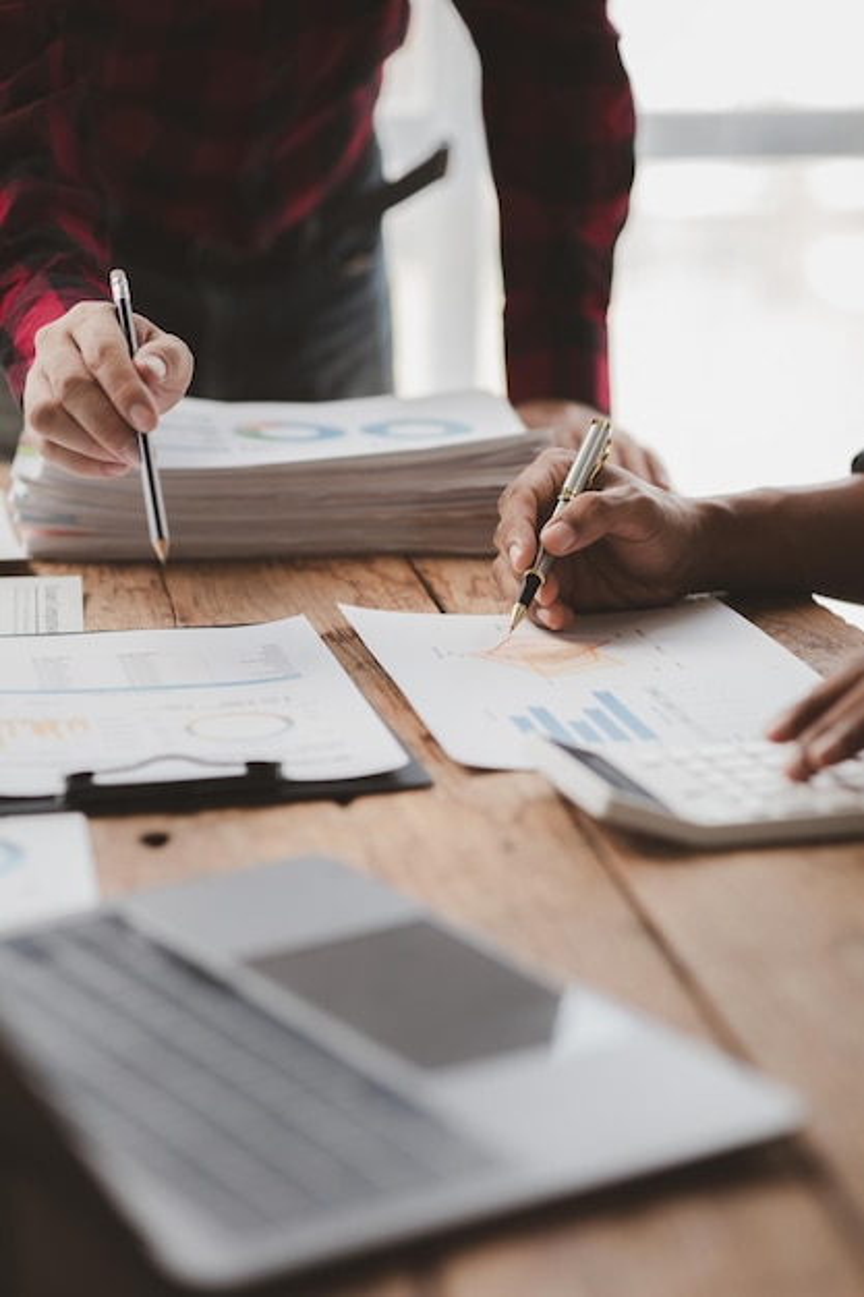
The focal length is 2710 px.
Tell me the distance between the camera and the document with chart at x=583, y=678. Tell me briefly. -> 1.56 m or so.
